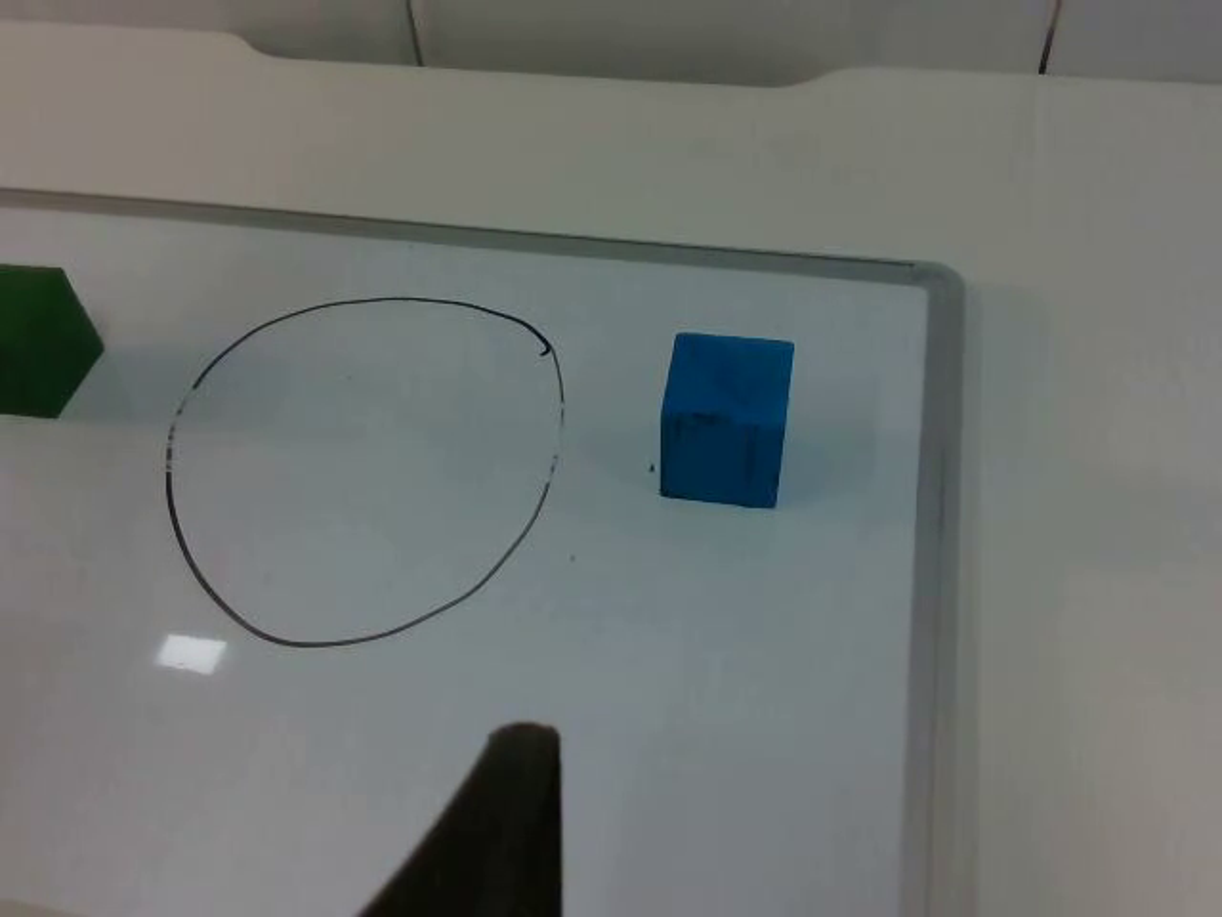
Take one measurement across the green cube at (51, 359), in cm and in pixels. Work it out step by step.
Physical size ~ 6.7 cm
Edges: (51, 268), (51, 417)
Apparent size = 417 - 268 = 149 px
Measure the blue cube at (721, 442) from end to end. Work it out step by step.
Physical size ~ 6.7 cm
Edges: (715, 501), (732, 337)
Apparent size = sqrt((732 - 715)**2 + (501 - 337)**2) = 165 px
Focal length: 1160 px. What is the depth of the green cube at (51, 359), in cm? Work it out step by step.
Depth = focal length * physical size / apparent size = 1160 * 6.7 / 149 = 52.2 cm
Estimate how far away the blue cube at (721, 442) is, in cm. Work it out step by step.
Depth = focal length * physical size / apparent size = 1160 * 6.7 / 165 = 47.1 cm
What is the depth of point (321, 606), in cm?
45.9
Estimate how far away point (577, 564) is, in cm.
46.4
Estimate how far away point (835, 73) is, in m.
0.706
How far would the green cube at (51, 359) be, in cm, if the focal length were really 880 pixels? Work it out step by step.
Depth = focal length * physical size / apparent size = 880 * 6.7 / 149 = 39.6 cm
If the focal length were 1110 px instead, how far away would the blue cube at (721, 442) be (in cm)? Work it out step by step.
Depth = focal length * physical size / apparent size = 1110 * 6.7 / 165 = 45.1 cm
